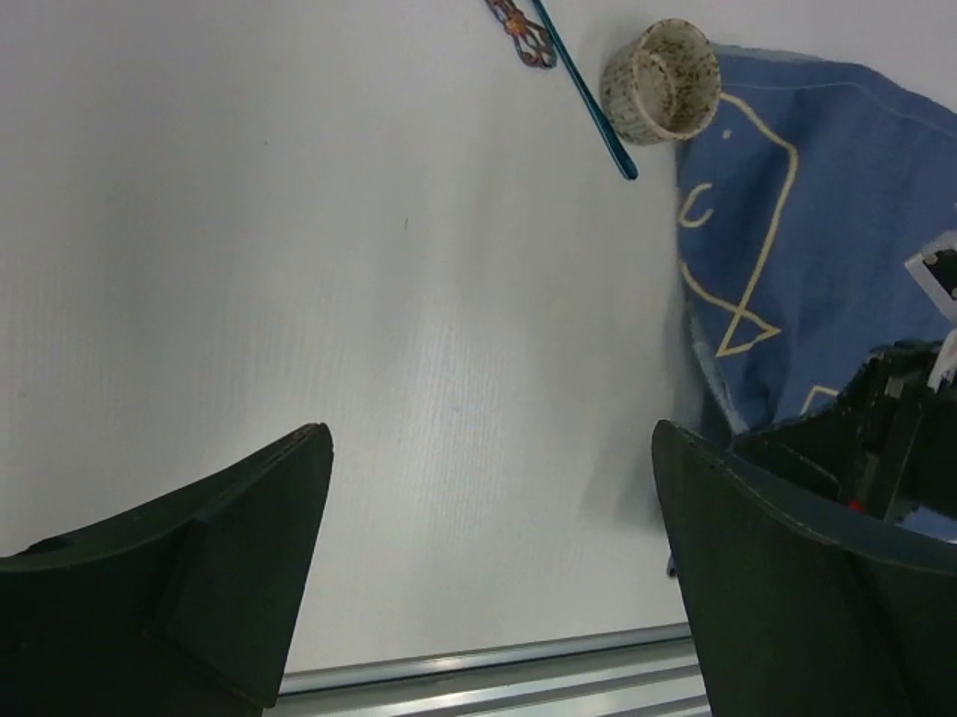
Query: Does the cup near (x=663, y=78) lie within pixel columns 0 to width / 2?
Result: no
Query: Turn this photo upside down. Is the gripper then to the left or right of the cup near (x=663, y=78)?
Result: right
